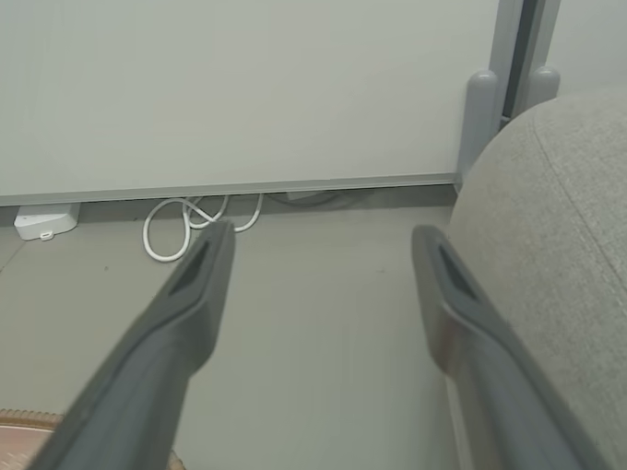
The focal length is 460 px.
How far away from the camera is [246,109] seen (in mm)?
622

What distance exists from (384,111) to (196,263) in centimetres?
56.6

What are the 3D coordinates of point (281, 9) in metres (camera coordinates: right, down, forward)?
(-0.039, -0.272, 0.532)

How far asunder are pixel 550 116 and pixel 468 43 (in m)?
0.303

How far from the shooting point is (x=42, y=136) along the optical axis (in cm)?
66.5

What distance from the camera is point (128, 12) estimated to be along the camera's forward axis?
0.542 m

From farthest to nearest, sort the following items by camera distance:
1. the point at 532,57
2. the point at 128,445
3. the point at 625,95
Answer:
the point at 532,57
the point at 625,95
the point at 128,445

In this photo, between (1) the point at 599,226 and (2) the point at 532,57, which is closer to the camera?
(1) the point at 599,226

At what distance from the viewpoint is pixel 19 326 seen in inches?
25.10

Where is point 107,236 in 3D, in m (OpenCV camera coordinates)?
(-0.346, 0.002, 0.766)

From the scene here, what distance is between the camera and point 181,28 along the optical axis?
553 mm

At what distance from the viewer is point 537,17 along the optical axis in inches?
20.68

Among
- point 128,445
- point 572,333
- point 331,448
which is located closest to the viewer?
point 128,445

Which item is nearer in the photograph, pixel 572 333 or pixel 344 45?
pixel 572 333

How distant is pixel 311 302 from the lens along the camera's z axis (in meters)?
0.624

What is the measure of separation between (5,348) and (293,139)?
48.1 centimetres

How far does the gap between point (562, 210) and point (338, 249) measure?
474mm

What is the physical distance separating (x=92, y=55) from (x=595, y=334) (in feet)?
2.068

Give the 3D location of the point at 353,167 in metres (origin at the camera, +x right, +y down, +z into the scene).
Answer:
(0.060, -0.103, 0.681)

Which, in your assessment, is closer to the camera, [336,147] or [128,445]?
[128,445]

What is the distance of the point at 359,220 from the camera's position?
29.15 inches

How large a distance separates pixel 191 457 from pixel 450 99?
53.6 cm

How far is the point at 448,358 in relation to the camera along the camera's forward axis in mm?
80
